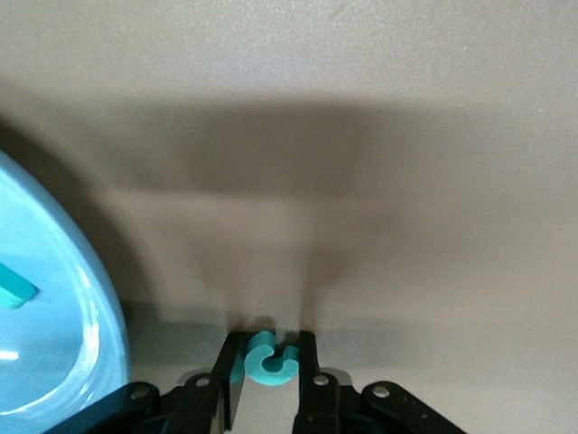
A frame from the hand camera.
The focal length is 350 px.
Q1. I'd like to know which is nearer the camera: pixel x=222, y=183 or the blue plate at pixel x=54, y=363.
A1. pixel x=222, y=183

Q2. Find the depth of pixel x=154, y=42. (in cm) No need to be exact.
A2. 11

Q3. camera to pixel x=141, y=47 distance pls
(in cm) No need to be exact.
A3. 11

